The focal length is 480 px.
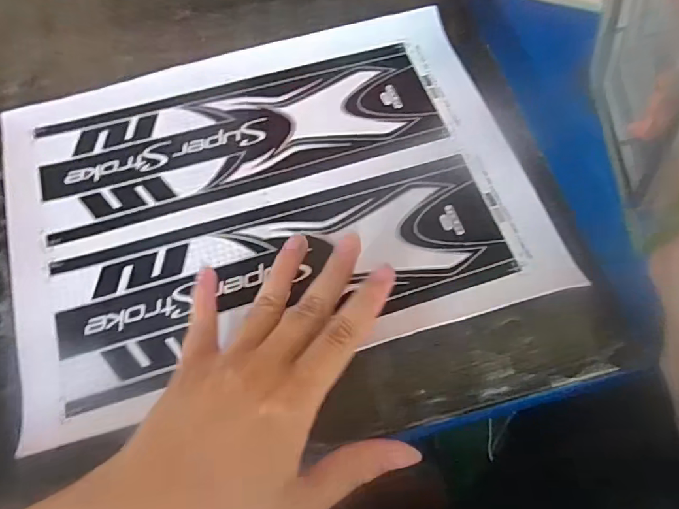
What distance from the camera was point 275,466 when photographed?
202 mm

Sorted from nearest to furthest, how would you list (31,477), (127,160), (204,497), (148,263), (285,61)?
1. (204,497)
2. (31,477)
3. (148,263)
4. (127,160)
5. (285,61)

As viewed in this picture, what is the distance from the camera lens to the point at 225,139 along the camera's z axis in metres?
0.334

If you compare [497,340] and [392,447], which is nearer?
[392,447]

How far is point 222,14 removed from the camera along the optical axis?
0.388 metres

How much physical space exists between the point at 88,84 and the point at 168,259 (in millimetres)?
163

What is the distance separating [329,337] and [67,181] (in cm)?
21.0

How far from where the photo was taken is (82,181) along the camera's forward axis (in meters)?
0.317

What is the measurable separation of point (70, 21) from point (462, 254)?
1.129ft

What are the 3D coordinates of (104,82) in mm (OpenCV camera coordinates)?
(-172, -126, 361)

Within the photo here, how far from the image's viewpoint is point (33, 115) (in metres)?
0.341

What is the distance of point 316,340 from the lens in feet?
0.757

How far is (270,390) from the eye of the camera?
0.692ft

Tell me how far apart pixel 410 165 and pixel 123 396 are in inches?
8.90

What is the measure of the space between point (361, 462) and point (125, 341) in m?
0.151

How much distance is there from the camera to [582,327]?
27.2 cm

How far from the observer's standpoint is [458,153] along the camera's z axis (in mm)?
328

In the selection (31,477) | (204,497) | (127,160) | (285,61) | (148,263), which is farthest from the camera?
(285,61)

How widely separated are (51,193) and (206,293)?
0.136 meters

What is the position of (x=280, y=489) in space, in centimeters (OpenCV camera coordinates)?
(-2.5, 10.1, 20.0)

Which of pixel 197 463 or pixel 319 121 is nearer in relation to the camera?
pixel 197 463

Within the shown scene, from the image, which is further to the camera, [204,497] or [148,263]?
[148,263]

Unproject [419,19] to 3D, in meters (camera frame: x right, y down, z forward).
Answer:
(0.061, -0.178, 0.376)
